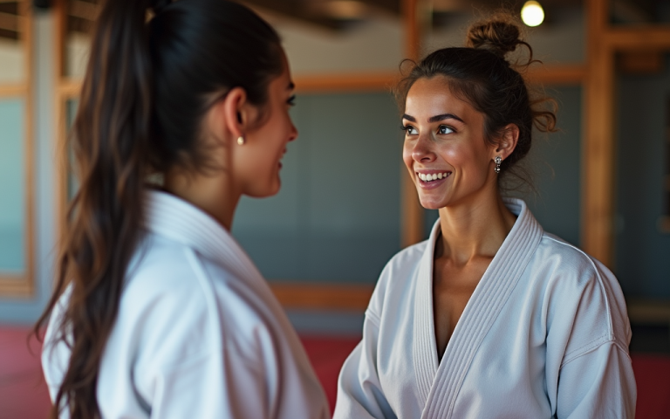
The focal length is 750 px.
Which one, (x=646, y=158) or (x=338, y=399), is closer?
(x=338, y=399)

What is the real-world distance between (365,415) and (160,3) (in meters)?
1.10

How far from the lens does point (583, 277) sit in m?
1.60

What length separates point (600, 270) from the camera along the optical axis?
1.67m

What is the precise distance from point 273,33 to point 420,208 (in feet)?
14.4

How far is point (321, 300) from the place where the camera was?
5.70m

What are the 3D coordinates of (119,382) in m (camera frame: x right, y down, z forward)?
(-0.29, 0.24, 1.02)

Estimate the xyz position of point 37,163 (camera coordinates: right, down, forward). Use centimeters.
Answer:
(-252, -39, 631)

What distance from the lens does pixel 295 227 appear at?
18.7 feet

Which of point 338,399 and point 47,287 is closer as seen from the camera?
point 338,399

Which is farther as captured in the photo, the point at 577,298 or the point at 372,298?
the point at 372,298

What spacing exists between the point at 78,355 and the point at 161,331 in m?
0.15

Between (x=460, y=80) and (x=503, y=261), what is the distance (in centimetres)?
46

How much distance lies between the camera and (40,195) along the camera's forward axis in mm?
6336

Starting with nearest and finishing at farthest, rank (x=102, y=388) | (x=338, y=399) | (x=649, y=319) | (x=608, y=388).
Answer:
1. (x=102, y=388)
2. (x=608, y=388)
3. (x=338, y=399)
4. (x=649, y=319)

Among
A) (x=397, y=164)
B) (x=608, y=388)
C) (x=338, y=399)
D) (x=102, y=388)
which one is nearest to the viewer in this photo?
(x=102, y=388)

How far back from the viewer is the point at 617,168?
300 inches

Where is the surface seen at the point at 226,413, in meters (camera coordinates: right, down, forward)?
(-0.14, 0.26, 0.96)

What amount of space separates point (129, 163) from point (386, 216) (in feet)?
15.0

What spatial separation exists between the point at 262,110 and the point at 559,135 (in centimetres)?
399

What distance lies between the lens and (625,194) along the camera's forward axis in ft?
25.4

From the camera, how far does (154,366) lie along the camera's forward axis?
3.19 ft

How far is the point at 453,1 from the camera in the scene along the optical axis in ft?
17.7
